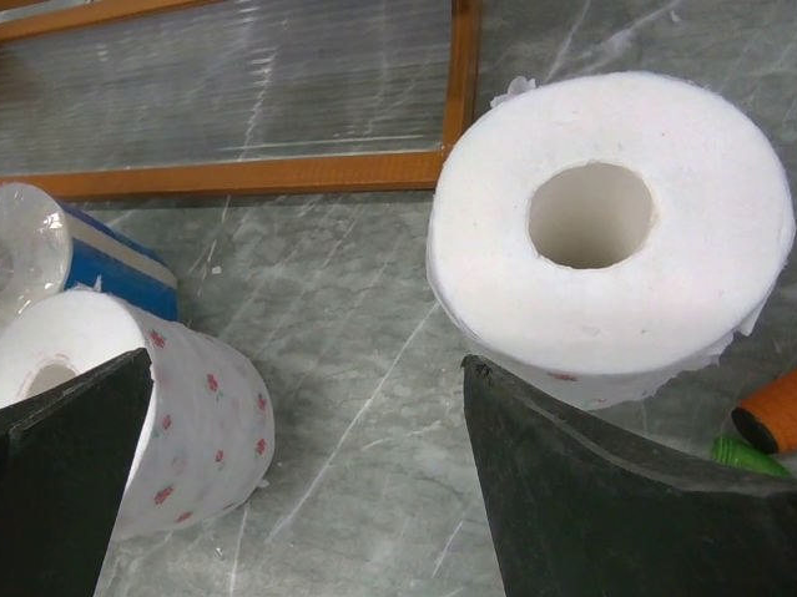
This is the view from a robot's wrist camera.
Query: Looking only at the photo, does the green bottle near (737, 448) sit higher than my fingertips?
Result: no
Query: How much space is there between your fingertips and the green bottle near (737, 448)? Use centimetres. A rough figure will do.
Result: 21cm
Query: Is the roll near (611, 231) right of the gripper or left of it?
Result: right
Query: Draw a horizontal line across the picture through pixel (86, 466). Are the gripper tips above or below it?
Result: above
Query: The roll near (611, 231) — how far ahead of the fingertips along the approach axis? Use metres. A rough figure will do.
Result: 0.06m
